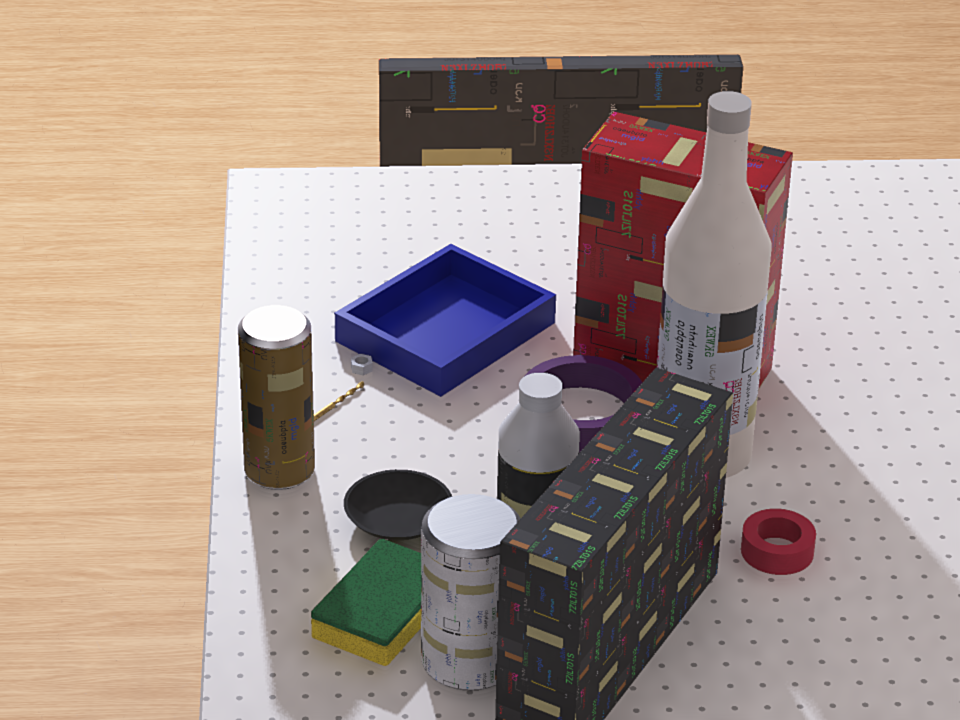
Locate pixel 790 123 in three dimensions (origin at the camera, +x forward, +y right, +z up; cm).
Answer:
(405.8, 49.0, 37.3)

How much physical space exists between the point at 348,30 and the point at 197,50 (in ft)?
0.842

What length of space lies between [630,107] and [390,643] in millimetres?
2161

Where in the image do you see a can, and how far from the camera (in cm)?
[277,397], 185.2 cm

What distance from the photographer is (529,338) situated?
2.071 meters

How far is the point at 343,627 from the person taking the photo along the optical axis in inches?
68.68

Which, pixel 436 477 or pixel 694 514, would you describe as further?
pixel 436 477

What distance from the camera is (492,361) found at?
204.2cm

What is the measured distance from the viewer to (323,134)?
4.006m

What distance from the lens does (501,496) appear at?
1.827 metres

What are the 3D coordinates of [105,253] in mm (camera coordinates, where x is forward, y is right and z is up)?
(3714, -540, 154)

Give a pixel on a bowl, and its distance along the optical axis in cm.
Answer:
(393, 502), 188.8 cm

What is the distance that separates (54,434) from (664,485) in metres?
1.812

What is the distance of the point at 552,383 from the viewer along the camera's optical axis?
1790 mm

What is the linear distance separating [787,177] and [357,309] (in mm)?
366

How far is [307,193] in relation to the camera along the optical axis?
2.252m

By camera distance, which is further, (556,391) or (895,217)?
(895,217)

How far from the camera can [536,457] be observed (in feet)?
5.867

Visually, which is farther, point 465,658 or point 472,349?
point 472,349
